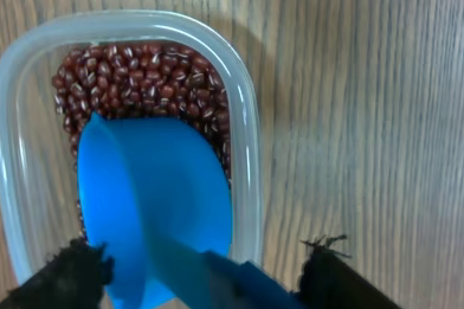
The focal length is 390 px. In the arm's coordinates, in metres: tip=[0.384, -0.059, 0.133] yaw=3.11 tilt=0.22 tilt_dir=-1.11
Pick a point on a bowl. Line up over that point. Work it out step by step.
Bowl: at (18, 72)
Spot straight below the gripper: (227, 147)
Offset right in the picture ≈ -0.089 m
Offset up in the picture ≈ 0.037 m
Picture right, in the arm's axes = (cos(yaw), sin(yaw)) = (cos(3.11), sin(3.11)) = (-1.000, 0.032)
Picture up, in the arm's axes = (-sin(yaw), cos(yaw)) = (-0.032, -1.000)
Move = offset right × picture right + offset up × picture up = -0.089 × (-1.000, 0.032) + 0.037 × (-0.032, -1.000) = (0.088, -0.040) m
Goal = tip + move = (0.384, -0.059) + (0.088, -0.040) = (0.472, -0.099) m
Distance to move = √(0.088² + (-0.040)²) = 0.097 m
Lined up already (within 0.02 m)? 0.097 ≥ 0.02, so no
